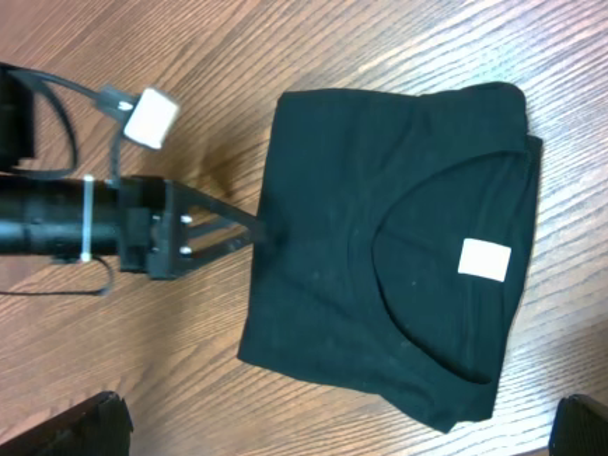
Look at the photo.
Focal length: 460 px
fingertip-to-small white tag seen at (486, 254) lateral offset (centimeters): right by 10.9
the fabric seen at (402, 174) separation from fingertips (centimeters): 27.8
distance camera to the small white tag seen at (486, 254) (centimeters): 34.3
